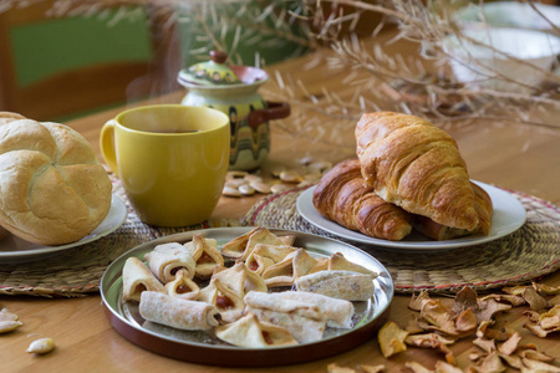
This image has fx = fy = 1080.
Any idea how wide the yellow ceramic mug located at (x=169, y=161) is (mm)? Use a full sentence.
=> Width-wise, the yellow ceramic mug located at (x=169, y=161) comes in at 123 mm.
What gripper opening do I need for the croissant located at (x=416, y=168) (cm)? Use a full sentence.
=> The width across the croissant located at (x=416, y=168) works out to 8 cm.
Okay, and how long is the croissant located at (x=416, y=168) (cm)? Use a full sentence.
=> At full length, the croissant located at (x=416, y=168) measures close to 14 cm.
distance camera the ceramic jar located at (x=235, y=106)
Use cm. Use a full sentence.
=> Along the camera's viewing axis, the ceramic jar located at (x=235, y=106) is 118 cm out.
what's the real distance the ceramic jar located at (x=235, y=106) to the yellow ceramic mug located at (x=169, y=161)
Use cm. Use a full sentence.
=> A string stretched from the ceramic jar located at (x=235, y=106) to the yellow ceramic mug located at (x=169, y=161) would measure 20 cm.
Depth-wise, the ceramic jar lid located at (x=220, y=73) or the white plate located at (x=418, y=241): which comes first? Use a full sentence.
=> Of the ceramic jar lid located at (x=220, y=73) and the white plate located at (x=418, y=241), the one in front from the camera's view is the white plate.
